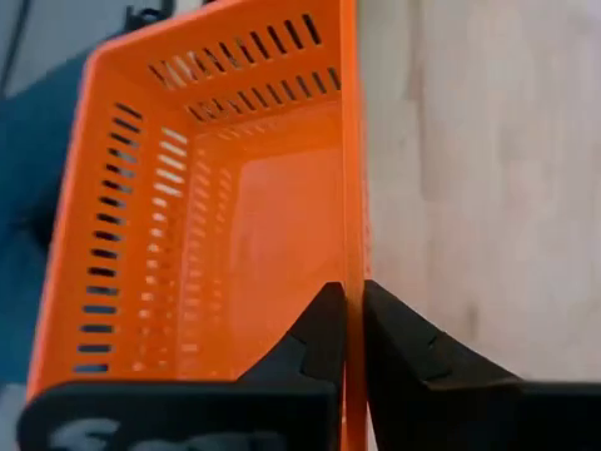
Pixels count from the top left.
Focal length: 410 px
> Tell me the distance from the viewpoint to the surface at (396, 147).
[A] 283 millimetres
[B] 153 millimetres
[A]
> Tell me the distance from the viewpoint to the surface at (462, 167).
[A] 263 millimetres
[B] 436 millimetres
[A]
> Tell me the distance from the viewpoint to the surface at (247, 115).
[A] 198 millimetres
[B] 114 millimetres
[A]
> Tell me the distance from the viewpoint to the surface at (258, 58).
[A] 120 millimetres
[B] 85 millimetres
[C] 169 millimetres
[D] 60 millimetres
[C]
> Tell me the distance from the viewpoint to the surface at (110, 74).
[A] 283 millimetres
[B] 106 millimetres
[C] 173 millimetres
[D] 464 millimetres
[C]
